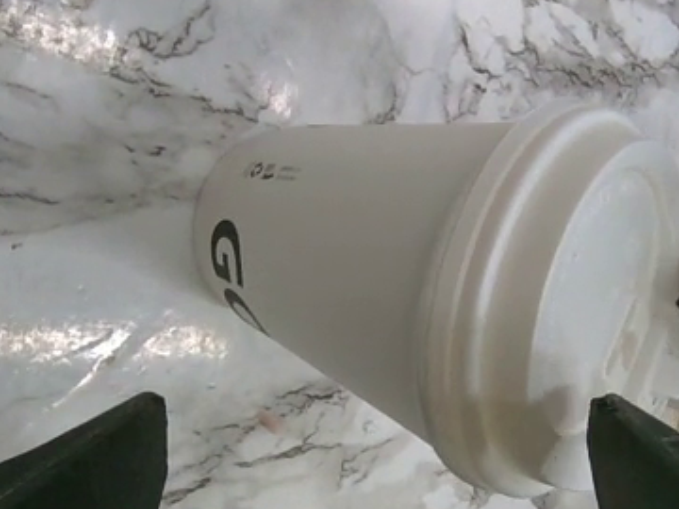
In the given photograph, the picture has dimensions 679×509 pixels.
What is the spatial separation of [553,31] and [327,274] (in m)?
0.208

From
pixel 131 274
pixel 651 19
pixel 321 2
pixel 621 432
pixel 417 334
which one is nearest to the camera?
pixel 621 432

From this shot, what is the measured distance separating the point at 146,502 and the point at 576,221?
0.095 m

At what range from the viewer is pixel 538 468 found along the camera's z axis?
146 millimetres

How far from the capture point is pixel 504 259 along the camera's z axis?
5.34 inches

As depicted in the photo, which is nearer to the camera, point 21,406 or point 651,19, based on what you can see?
point 21,406

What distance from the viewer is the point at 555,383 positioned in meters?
0.142

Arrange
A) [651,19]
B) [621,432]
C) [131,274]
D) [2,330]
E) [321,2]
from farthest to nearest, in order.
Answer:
[651,19] → [321,2] → [131,274] → [2,330] → [621,432]

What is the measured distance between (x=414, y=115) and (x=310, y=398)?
0.112 meters

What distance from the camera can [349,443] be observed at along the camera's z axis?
29.0cm

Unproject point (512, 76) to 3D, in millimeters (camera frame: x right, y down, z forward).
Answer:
(73, -74, 310)

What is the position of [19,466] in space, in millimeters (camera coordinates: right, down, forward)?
(-45, 30, 106)

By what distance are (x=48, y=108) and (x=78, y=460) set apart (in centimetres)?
11.5

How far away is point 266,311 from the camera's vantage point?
0.199 m

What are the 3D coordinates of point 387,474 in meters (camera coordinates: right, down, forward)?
(0.021, 0.094, 0.308)

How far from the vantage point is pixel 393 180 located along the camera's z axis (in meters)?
0.163

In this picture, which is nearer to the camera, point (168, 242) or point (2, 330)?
point (2, 330)

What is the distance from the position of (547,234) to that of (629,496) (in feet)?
0.162

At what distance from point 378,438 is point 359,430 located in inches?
0.50

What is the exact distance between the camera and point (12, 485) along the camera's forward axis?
9.8 centimetres

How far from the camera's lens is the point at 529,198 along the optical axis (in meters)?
0.138

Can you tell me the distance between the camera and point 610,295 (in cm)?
15.2

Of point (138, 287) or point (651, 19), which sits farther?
point (651, 19)
